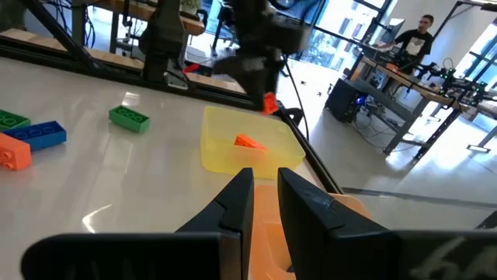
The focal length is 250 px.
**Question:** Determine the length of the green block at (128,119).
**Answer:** Approximately 6.9 cm

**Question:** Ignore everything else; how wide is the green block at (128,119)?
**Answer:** Approximately 3.4 cm

